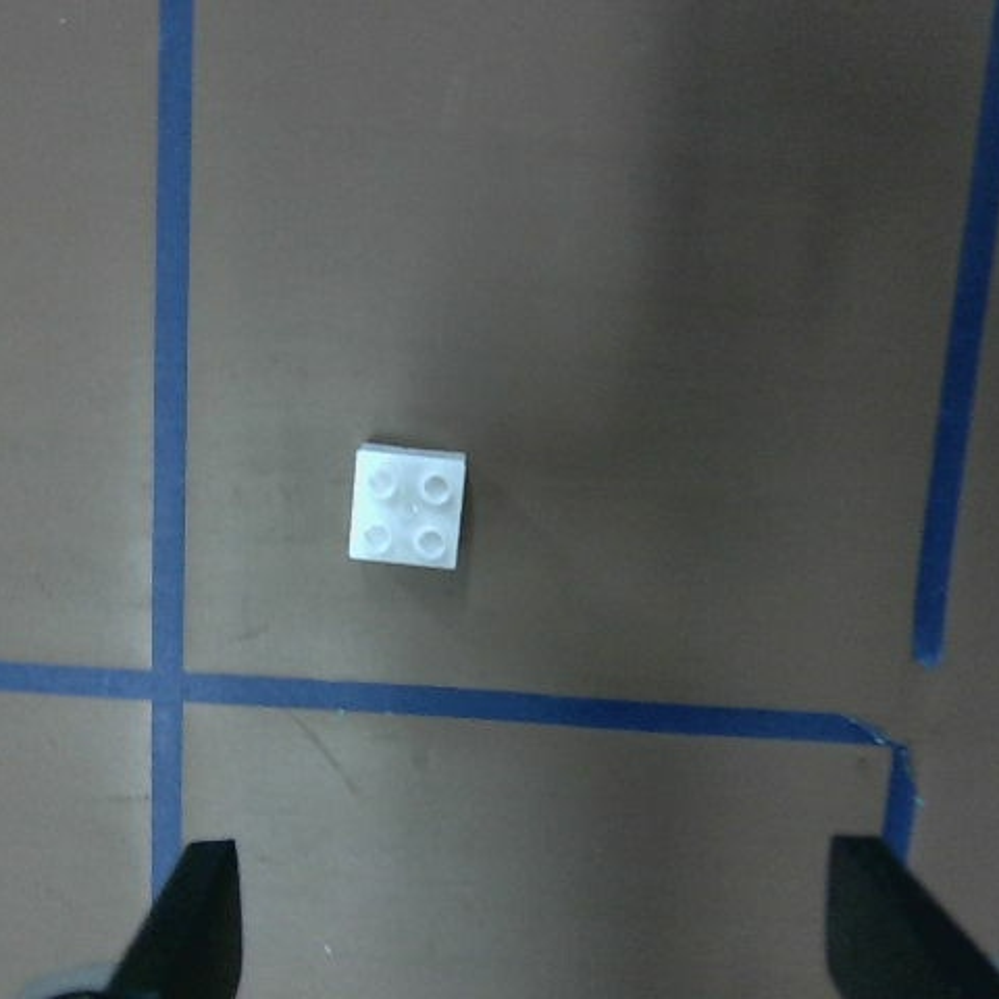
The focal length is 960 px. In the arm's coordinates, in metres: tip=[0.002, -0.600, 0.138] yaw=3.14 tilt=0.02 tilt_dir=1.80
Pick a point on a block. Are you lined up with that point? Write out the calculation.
Block: at (411, 506)
Spot straight below the gripper: (503, 621)
Offset right in the picture ≈ -0.027 m
Offset up in the picture ≈ 0.040 m
Picture right, in the arm's axes = (cos(yaw), sin(yaw)) = (cos(3.14), sin(3.14)) = (-1.000, 0.002)
Picture up, in the arm's axes = (-sin(yaw), cos(yaw)) = (-0.002, -1.000)
Move = offset right · picture right + offset up · picture up = -0.027 · (-1.000, 0.002) + 0.040 · (-0.002, -1.000) = (0.027, -0.040) m
Goal = tip + move = (0.002, -0.600) + (0.027, -0.040) = (0.029, -0.640) m
Length of the move = √(0.027² + (-0.040)²) = 0.048 m
Lined up (within 0.02 m)? 0.048 ≥ 0.02, so no
